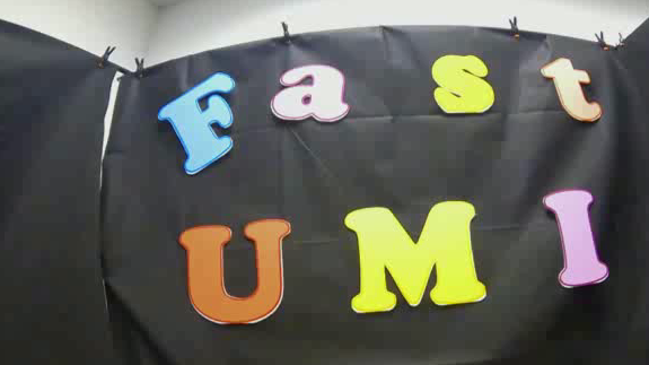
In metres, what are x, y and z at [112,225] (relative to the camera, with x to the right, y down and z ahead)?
(-0.603, 0.101, 0.897)

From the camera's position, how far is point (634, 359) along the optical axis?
0.58 m

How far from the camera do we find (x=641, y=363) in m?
0.57

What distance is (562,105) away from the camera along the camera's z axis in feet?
2.93

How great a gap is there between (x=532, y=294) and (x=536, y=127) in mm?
527

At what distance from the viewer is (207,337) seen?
0.80m

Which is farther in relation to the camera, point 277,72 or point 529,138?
point 277,72

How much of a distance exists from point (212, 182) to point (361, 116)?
456mm

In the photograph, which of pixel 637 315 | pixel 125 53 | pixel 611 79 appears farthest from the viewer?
pixel 125 53

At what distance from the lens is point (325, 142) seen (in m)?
0.97

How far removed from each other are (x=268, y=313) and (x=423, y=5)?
4.302 feet

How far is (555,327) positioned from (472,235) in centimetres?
34.1

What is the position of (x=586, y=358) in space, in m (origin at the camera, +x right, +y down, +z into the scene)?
(0.669, 0.462, 0.630)

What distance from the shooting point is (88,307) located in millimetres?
752

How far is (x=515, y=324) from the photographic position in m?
0.70

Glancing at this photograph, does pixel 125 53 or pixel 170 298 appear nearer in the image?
pixel 170 298

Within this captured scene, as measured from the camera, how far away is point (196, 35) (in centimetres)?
128.6

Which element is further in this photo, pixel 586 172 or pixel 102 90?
pixel 102 90

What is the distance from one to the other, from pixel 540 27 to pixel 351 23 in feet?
2.24

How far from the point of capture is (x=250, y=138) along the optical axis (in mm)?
1006

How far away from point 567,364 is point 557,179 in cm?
55.4

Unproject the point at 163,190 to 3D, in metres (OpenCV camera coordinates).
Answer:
(-0.461, 0.005, 0.970)

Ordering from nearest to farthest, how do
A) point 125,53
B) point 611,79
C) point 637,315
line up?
point 637,315, point 611,79, point 125,53
